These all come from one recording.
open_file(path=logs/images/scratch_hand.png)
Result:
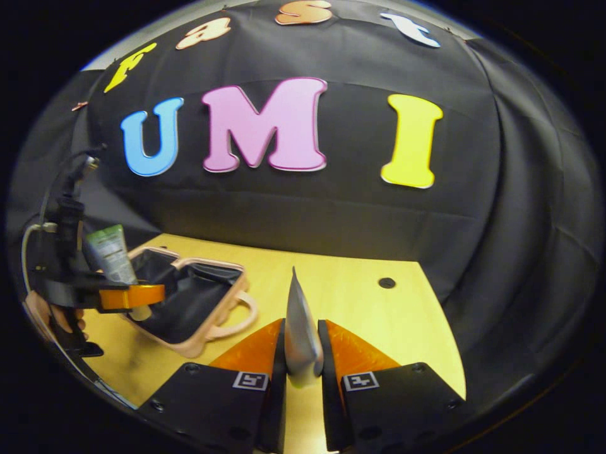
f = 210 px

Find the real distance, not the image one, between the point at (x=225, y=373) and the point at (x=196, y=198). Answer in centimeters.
68.8 cm
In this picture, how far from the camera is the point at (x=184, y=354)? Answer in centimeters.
25.9 cm
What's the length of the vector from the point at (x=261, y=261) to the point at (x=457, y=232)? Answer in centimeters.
67.9 cm
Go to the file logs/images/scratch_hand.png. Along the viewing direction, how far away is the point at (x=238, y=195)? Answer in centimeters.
60.1 cm
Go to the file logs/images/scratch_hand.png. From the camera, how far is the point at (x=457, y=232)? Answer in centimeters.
53.5 cm
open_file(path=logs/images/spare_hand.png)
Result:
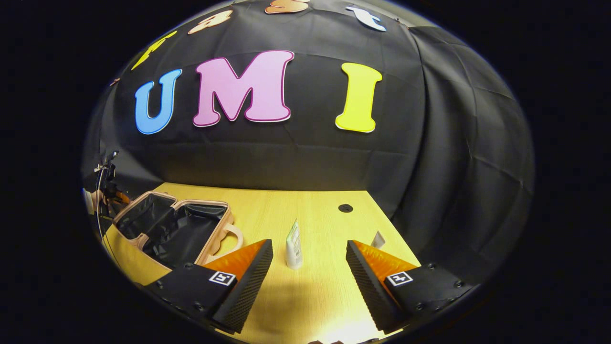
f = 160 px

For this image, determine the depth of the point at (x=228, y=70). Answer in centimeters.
34.6 cm
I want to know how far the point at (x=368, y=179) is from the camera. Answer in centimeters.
62.6 cm
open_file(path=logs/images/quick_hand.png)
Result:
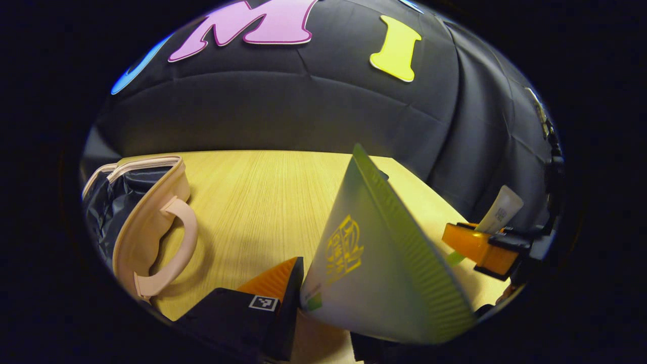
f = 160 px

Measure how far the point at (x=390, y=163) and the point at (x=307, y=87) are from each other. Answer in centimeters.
32.6 cm
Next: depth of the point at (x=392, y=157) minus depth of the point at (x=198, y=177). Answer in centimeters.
22.2 cm
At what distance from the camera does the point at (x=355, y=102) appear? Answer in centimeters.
33.9 cm
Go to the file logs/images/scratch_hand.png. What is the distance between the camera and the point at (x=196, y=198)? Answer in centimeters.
63.1 cm
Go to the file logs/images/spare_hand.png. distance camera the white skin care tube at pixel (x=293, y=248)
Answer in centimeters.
23.9 cm
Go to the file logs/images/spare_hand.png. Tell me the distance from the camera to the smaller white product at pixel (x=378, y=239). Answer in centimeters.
25.5 cm
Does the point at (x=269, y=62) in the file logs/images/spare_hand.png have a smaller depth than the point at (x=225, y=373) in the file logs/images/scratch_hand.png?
no
